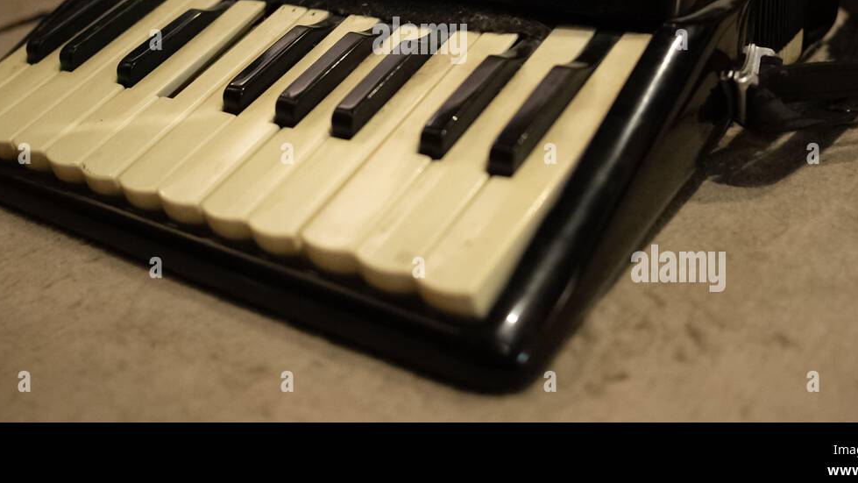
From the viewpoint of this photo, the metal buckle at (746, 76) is 45.5 centimetres away.
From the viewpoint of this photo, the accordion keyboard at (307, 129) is 45.5 centimetres away.
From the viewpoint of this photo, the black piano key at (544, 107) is 42.4 centimetres away.
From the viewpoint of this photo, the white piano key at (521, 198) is 40.5 centimetres away.
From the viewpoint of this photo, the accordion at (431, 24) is 48.7 centimetres away.
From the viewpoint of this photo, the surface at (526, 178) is 41.1 centimetres away.
